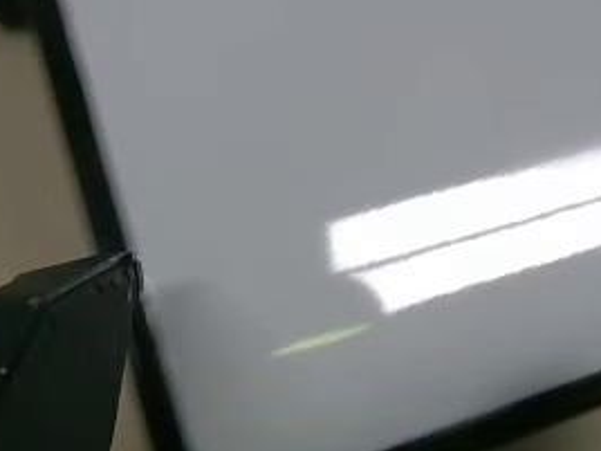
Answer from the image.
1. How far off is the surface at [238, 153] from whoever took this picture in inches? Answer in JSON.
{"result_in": 4.8}
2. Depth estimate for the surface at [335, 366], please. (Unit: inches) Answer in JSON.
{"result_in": 4.6}
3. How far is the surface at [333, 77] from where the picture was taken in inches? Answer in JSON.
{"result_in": 5.0}
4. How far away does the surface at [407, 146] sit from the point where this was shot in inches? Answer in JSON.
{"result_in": 4.9}
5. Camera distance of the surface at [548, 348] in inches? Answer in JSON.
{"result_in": 4.7}
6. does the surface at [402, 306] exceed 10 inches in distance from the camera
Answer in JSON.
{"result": false}
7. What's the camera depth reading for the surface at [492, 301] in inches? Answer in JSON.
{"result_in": 4.8}
